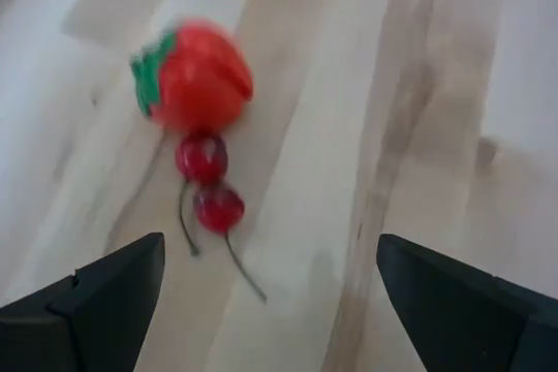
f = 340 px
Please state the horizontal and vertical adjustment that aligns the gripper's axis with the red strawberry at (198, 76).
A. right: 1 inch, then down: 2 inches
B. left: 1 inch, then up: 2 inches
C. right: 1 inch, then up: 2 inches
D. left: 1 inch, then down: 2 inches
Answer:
B
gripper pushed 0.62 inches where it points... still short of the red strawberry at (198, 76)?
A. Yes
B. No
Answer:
A
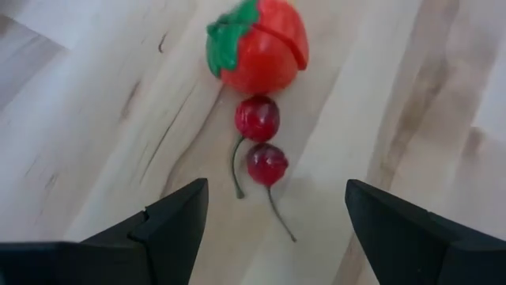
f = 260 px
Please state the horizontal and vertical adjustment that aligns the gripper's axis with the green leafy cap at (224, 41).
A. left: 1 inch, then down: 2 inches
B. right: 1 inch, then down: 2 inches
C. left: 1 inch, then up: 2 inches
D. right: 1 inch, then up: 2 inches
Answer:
C
